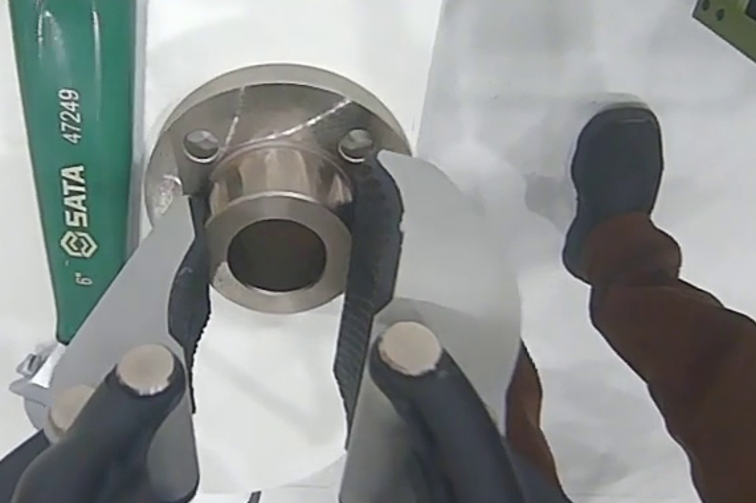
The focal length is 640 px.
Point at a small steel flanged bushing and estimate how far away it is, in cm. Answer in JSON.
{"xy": [276, 142], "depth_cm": 12.0}
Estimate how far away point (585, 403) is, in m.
1.106
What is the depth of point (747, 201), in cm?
86.5
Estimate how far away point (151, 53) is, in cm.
12.1
